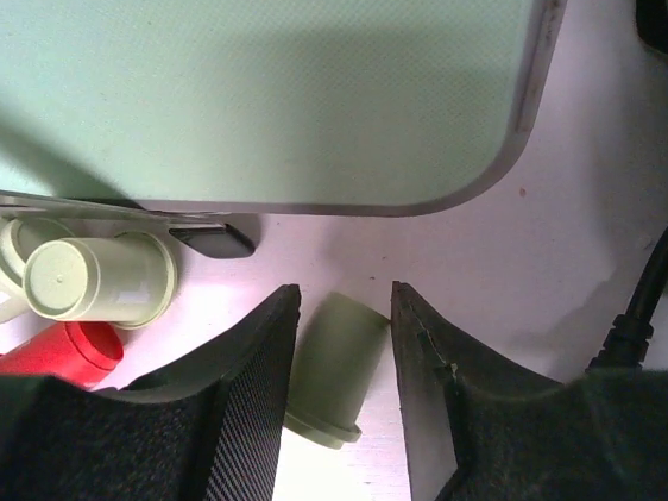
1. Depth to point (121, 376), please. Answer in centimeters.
About 17.7 centimeters.
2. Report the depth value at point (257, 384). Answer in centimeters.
Roughly 8.8 centimeters from the viewpoint.
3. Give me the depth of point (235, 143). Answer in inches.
That's 4.2 inches.
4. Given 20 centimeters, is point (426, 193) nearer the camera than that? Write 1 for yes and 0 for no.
1
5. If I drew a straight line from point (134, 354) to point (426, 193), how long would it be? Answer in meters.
Best guess: 0.129 meters.
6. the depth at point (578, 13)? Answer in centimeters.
About 15.4 centimeters.
